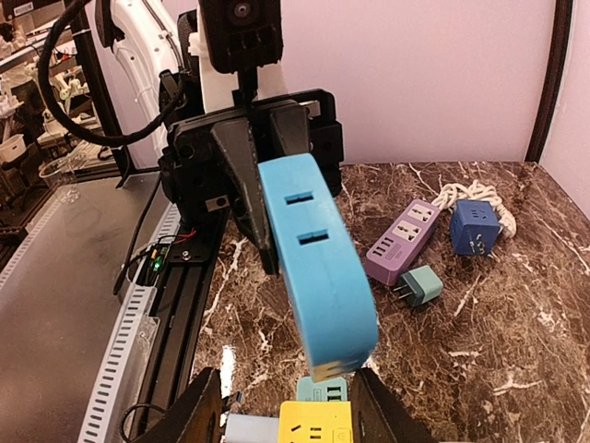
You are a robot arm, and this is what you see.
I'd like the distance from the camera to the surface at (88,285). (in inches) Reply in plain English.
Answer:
The camera sees the surface at (88,285) at a depth of 17.3 inches.
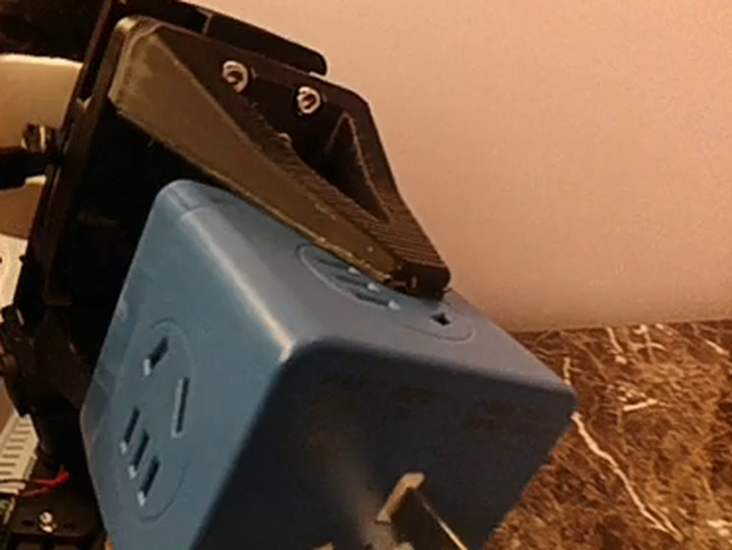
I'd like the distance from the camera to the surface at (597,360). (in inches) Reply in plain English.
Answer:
The camera sees the surface at (597,360) at a depth of 25.5 inches.
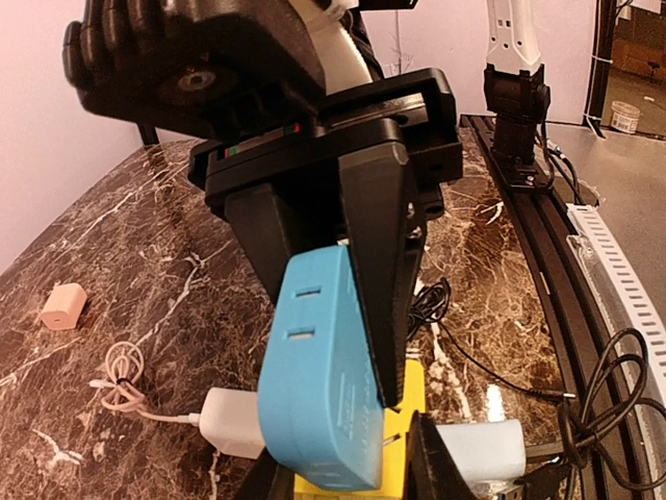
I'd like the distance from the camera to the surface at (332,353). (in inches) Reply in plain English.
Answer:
The camera sees the surface at (332,353) at a depth of 2.9 inches.
